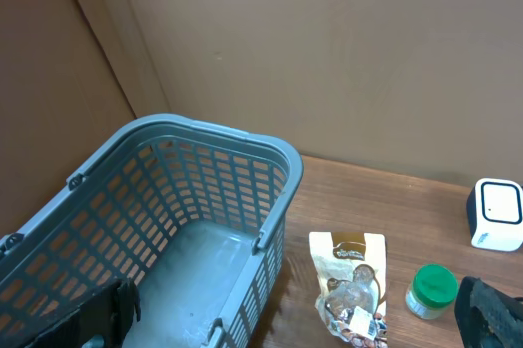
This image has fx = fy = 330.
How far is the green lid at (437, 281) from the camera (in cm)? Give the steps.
Real size ≈ 6.9 cm
Opposite edges: (425, 303), (446, 268)
Apparent size = √((446 − 425)² + (303 − 268)²) = 41 px
Distance from the camera = focal length × real size / apparent size = 330 × 6.9 / 41 = 55.5 cm
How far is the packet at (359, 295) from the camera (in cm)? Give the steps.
Real size ≈ 12.2 cm
Opposite edges: (319, 296), (385, 295)
Apparent size = √((385 − 319)² + (296 − 295)²) = 66 px
Distance from the camera = focal length × real size / apparent size = 330 × 12.2 / 66 = 61.0 cm
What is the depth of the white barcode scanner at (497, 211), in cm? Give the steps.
Real size ≈ 13.8 cm
Opposite edges: (497, 179), (497, 249)
Apparent size = 249 − 179 = 70 px
Distance from the camera = focal length × real size / apparent size = 330 × 13.8 / 70 = 65.1 cm
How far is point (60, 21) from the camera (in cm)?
56.3
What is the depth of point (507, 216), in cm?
61.6
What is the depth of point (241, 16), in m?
0.63
